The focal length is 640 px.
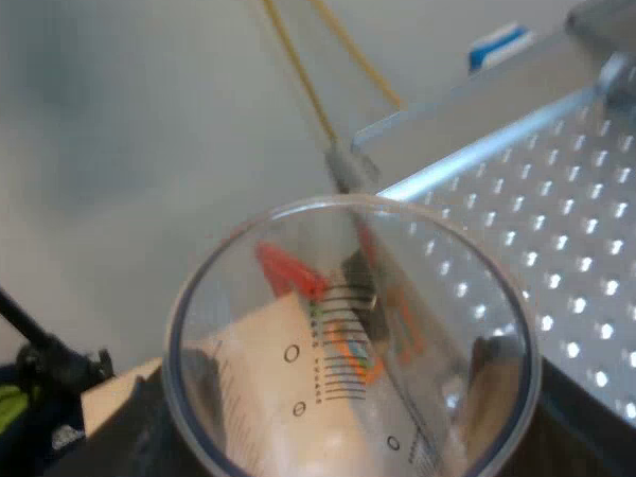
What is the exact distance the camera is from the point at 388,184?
39.1cm

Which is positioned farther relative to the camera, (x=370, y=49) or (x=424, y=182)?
(x=370, y=49)

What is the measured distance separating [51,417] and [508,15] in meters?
1.253

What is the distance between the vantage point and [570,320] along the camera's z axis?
0.979 feet

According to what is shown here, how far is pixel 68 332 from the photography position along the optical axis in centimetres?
137.6

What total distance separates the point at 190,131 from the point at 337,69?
28.5 centimetres

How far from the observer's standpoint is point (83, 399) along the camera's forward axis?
780 mm

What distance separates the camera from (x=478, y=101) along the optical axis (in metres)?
0.420

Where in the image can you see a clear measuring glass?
(293, 408)

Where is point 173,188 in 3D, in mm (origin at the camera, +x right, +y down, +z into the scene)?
(-274, -95, 1224)

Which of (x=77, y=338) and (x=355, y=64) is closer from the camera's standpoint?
(x=355, y=64)

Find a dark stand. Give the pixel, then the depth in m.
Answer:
(38, 350), 0.925 m

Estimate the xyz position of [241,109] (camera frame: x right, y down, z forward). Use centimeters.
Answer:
(-13.8, -23.1, 116.2)

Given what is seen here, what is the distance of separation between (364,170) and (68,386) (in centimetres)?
72.7

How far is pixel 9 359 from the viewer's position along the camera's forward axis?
1.371 meters

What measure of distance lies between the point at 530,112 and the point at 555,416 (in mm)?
347

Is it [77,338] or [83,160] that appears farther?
[77,338]

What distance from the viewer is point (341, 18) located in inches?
42.61

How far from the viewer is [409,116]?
0.435 meters
